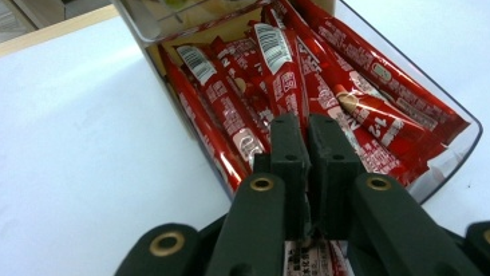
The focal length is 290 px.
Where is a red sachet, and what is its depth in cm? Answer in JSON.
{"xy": [417, 102], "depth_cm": 15.7}
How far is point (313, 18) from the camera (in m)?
0.20
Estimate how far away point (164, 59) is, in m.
0.17
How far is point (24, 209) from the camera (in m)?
0.21
